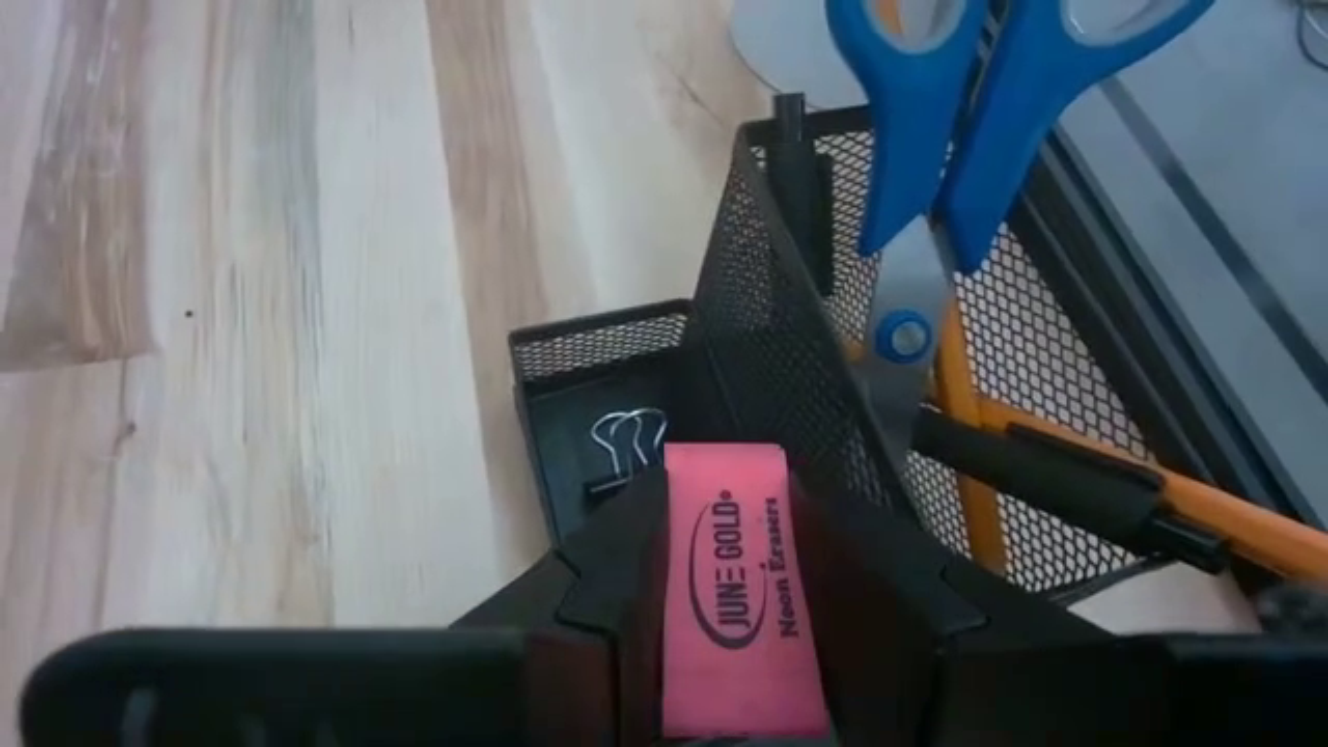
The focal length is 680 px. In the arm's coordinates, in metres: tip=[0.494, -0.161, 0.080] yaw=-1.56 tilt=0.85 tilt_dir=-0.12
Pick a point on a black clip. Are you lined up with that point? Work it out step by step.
Black clip: at (623, 440)
Going straight down, the gripper lands at: (731, 490)
Error right in the picture ~ -0.010 m
Error up in the picture ~ 0.044 m
Picture right, in the arm's axes = (cos(yaw), sin(yaw)) = (cos(-1.56), sin(-1.56)) = (0.011, -1.000)
Picture up, in the arm's axes = (-sin(yaw), cos(yaw)) = (1.000, 0.011)
Move = error right * picture right + error up * picture up = -0.010 * (0.011, -1.000) + 0.044 * (1.000, 0.011) = (0.044, 0.010) m
New position = tip + move = (0.494, -0.161) + (0.044, 0.010) = (0.538, -0.151) m
Distance to move = sqrt(0.044**2 + 0.010**2) = 0.045 m
Lined up (within 0.02 m)? 0.045 >= 0.02, so no
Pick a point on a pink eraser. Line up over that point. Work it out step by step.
Pink eraser: at (725, 592)
Going straight down, the gripper lands at: (731, 490)
Error right in the picture ~ -0.004 m
Error up in the picture ~ -0.018 m
Picture right, in the arm's axes = (cos(yaw), sin(yaw)) = (cos(-1.56), sin(-1.56)) = (0.011, -1.000)
Picture up, in the arm's axes = (-sin(yaw), cos(yaw)) = (1.000, 0.011)
Move = error right * picture right + error up * picture up = -0.004 * (0.011, -1.000) + (-0.018) * (1.000, 0.011) = (-0.018, 0.004) m
New position = tip + move = (0.494, -0.161) + (-0.018, 0.004) = (0.476, -0.157) m
Distance to move = sqrt((-0.018)**2 + 0.004**2) = 0.018 m
Lined up already (within 0.02 m)? 0.018 < 0.02, so yes
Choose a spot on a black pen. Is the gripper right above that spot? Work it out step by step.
Black pen: at (1069, 488)
Going straight down, the gripper lands at: (731, 490)
Error right in the picture ~ 0.060 m
Error up in the picture ~ 0.003 m
Picture right, in the arm's axes = (cos(yaw), sin(yaw)) = (cos(-1.56), sin(-1.56)) = (0.011, -1.000)
Picture up, in the arm's axes = (-sin(yaw), cos(yaw)) = (1.000, 0.011)
Move = error right * picture right + error up * picture up = 0.060 * (0.011, -1.000) + 0.003 * (1.000, 0.011) = (0.004, -0.060) m
New position = tip + move = (0.494, -0.161) + (0.004, -0.060) = (0.498, -0.221) m
Distance to move = sqrt(0.004**2 + (-0.060)**2) = 0.060 m
Lined up (within 0.02 m)? 0.060 >= 0.02, so no
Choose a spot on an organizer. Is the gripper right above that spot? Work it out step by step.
Organizer: at (828, 395)
Going straight down, the gripper lands at: (731, 490)
Error right in the picture ~ 0.019 m
Error up in the picture ~ 0.019 m
Picture right, in the arm's axes = (cos(yaw), sin(yaw)) = (cos(-1.56), sin(-1.56)) = (0.011, -1.000)
Picture up, in the arm's axes = (-sin(yaw), cos(yaw)) = (1.000, 0.011)
Move = error right * picture right + error up * picture up = 0.019 * (0.011, -1.000) + 0.019 * (1.000, 0.011) = (0.019, -0.019) m
New position = tip + move = (0.494, -0.161) + (0.019, -0.019) = (0.513, -0.180) m
Distance to move = sqrt(0.019**2 + (-0.019)**2) = 0.027 m
Lined up (within 0.02 m)? 0.027 >= 0.02, so no
